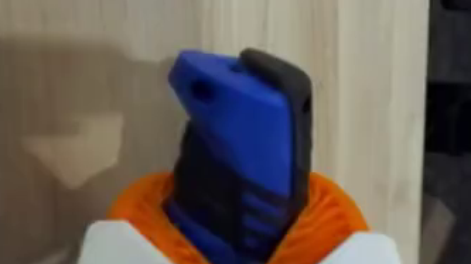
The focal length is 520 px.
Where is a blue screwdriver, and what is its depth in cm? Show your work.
Location: (227, 108)
Edges: (173, 189), (308, 194)
Size in pixels = √((308 − 173)² + (194 − 189)²) = 135 px
Real size ≈ 4.5 cm
Distance = focal length × real size / size in pixels = 520 × 4.5 / 135 = 17.3 cm
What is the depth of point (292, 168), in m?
0.17
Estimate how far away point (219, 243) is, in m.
0.17
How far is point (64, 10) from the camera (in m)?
0.21
